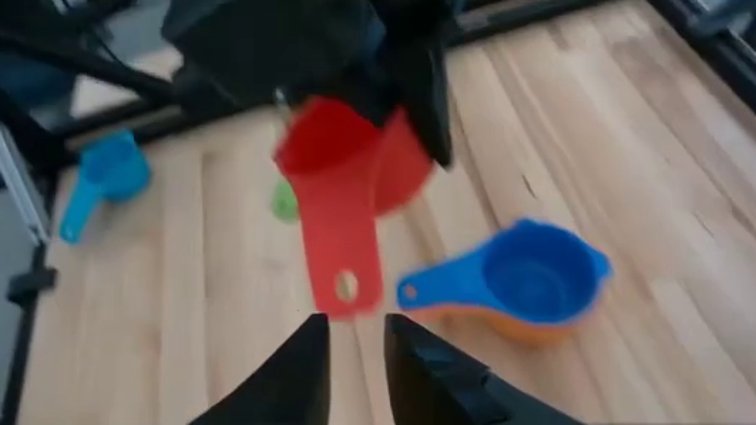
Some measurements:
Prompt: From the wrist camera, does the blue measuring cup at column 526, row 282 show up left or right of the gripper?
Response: right

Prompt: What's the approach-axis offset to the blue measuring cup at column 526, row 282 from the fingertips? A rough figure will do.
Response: 24 centimetres

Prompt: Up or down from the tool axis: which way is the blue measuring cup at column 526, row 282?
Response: down

